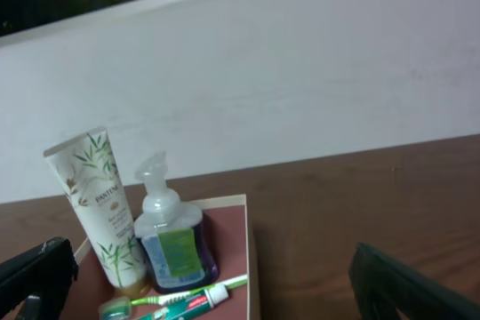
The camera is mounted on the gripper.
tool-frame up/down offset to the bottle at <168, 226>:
120 mm down
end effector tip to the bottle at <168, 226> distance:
217 mm
